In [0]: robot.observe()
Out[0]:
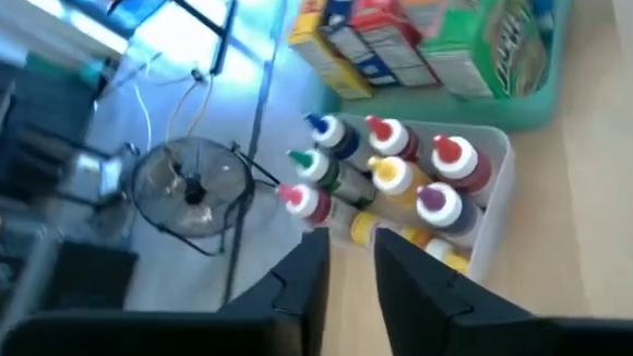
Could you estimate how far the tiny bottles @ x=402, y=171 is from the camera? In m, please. About 0.26 m.
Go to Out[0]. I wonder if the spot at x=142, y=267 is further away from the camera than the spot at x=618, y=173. Yes.
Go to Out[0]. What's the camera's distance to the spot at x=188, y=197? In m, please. It's about 1.64 m away.
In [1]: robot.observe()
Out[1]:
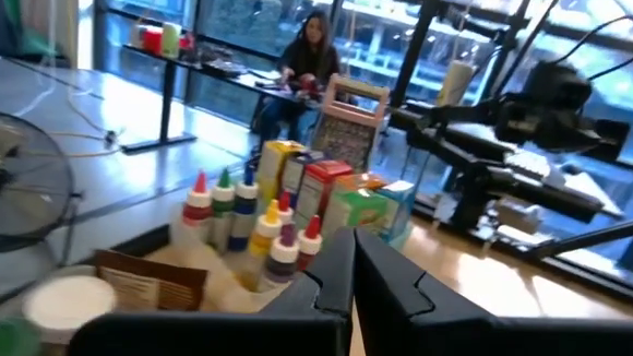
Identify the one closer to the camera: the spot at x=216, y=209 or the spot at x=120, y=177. The spot at x=216, y=209 is nearer.
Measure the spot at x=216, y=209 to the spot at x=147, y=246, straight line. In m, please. ~0.10 m
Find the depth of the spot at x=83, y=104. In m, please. The depth is 3.44 m.
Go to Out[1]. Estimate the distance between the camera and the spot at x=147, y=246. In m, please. Around 0.44 m.
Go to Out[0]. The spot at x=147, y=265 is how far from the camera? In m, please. Close to 2.39 m.
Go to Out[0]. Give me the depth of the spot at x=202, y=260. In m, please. That's 2.01 m.
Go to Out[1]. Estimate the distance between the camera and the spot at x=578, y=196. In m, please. Roughly 1.03 m from the viewpoint.
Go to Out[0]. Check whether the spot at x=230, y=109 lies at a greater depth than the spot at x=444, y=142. Yes.
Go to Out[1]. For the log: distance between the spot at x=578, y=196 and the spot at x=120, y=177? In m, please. About 2.47 m apart.
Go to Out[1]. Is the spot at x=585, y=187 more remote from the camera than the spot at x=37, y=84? No.
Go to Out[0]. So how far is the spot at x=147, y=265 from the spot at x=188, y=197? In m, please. ~1.06 m
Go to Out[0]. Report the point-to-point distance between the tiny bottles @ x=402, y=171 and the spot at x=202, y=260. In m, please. 1.94 m
